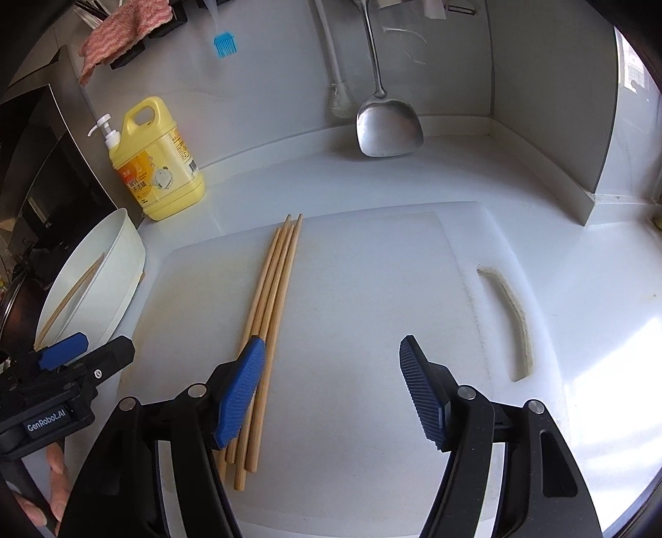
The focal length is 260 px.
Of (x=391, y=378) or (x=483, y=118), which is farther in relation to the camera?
(x=483, y=118)

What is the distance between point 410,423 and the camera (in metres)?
0.129

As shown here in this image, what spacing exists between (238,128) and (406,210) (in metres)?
0.329

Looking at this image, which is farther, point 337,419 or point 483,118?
point 483,118

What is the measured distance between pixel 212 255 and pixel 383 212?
0.632 ft

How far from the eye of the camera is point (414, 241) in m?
0.213

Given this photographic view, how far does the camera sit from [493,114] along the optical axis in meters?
0.322

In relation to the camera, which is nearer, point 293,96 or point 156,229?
point 293,96

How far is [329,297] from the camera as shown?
0.641 feet

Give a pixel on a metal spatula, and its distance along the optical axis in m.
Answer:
(387, 124), 0.296 m

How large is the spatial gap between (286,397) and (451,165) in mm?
340

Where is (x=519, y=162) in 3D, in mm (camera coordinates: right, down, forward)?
(292, -188, 286)

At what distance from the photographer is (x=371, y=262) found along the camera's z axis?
208 millimetres

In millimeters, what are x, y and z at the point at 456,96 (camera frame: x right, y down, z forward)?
(213, -321, 314)

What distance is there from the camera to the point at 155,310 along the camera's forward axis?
0.768 ft

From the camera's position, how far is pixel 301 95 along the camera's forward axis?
1.072 ft

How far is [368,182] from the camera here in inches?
11.87

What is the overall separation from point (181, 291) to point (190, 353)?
3.28 inches
